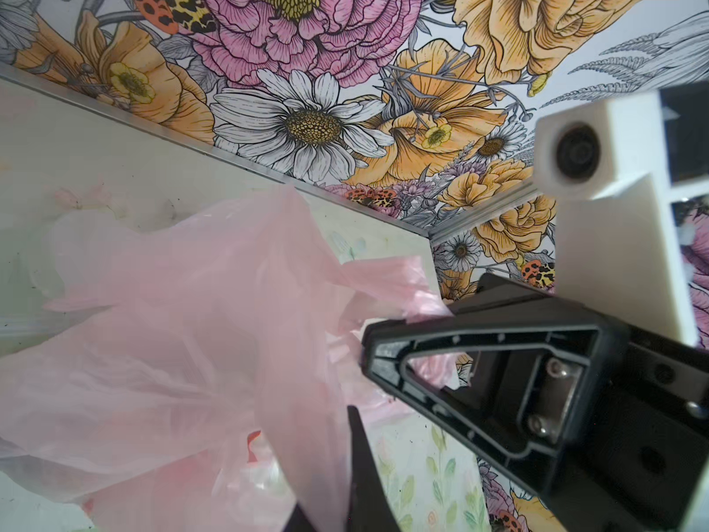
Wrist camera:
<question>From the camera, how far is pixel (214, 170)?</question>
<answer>21 inches</answer>
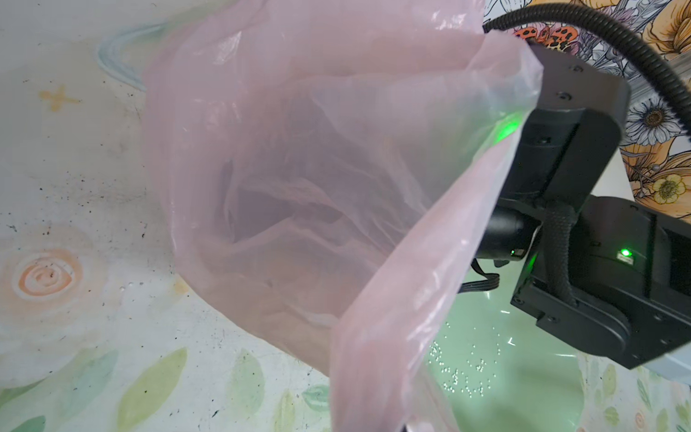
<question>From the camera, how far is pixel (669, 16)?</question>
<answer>22 inches</answer>
